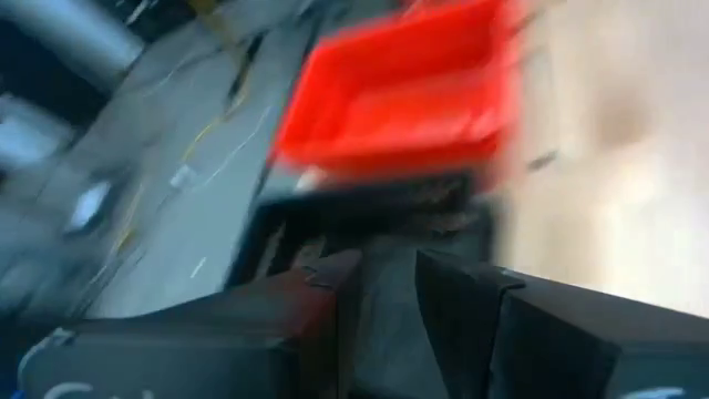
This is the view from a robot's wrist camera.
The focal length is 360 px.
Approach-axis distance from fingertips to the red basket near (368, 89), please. About 23.7 cm, forward only.
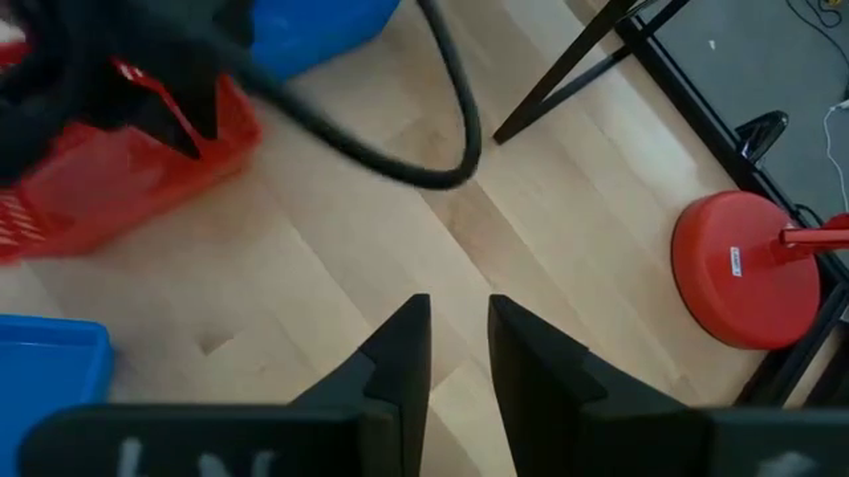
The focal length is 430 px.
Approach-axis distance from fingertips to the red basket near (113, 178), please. About 18.4 cm, forward only.
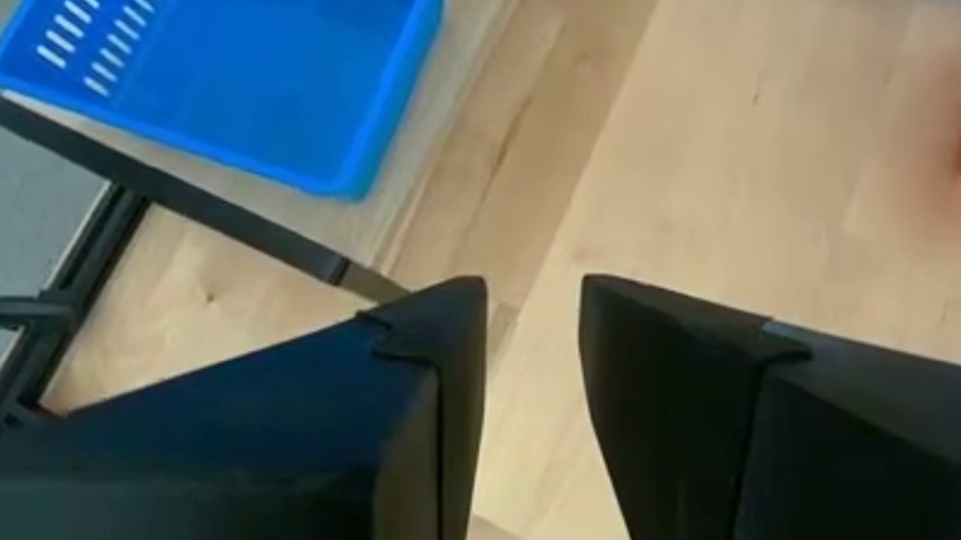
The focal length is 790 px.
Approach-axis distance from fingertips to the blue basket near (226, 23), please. About 23.9 cm, forward only.
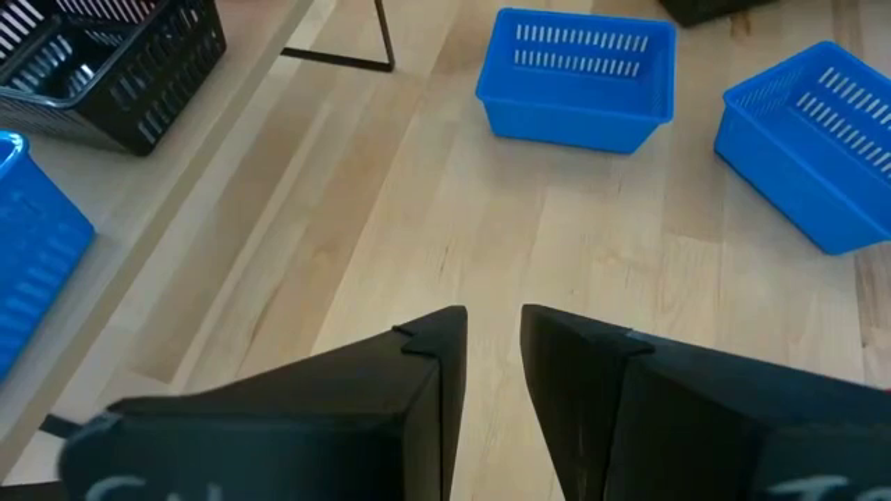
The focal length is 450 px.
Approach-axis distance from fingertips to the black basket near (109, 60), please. About 12.1 cm, forward only.
